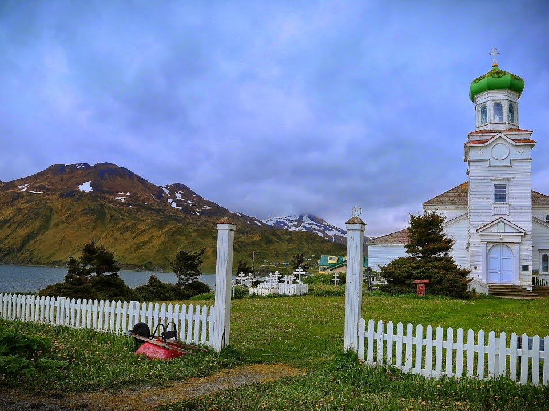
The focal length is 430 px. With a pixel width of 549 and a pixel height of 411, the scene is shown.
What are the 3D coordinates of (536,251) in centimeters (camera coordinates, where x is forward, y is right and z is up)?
(3111, 1951, -344)

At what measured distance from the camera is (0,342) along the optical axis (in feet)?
26.1

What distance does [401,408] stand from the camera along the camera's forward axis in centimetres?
594

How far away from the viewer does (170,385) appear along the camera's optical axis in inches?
287

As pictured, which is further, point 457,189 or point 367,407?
point 457,189

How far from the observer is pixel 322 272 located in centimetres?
4531

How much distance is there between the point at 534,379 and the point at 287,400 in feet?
13.0

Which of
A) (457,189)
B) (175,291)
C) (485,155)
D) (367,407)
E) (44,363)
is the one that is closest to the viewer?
(367,407)

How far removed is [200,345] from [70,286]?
10.2 meters

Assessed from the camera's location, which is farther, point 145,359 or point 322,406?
point 145,359

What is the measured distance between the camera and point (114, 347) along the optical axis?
31.4 ft

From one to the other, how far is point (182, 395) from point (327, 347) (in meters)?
4.83

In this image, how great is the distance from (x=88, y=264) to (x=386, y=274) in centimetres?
1571

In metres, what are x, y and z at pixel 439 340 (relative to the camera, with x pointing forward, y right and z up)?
(7.41, 2.90, -2.37)

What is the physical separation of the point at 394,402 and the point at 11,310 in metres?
12.0

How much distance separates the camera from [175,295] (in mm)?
24897

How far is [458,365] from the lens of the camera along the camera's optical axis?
23.8 feet

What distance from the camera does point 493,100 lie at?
3242 centimetres

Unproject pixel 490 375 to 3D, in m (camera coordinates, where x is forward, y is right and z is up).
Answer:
(7.00, 3.61, -2.84)

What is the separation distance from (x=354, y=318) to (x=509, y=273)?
24952 millimetres

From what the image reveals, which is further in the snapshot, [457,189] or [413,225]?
[457,189]

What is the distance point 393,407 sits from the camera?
5951mm

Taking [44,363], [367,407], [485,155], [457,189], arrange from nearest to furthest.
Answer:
[367,407] → [44,363] → [485,155] → [457,189]
